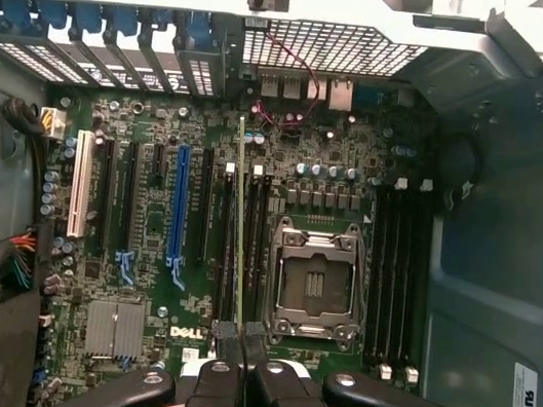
Quick check: the square silver processor at pixel (x=114, y=325) wider than 5.8 cm? no
What's the distance from my viewpoint to the green motherboard at pixel (x=142, y=297)? Reply in plain English. In this image, the depth of the green motherboard at pixel (x=142, y=297) is roughly 32.9 cm.
please estimate depth for the processor socket at pixel (x=315, y=284)
Reply in plain English. The distance from the camera to the processor socket at pixel (x=315, y=284) is 32.6 cm.
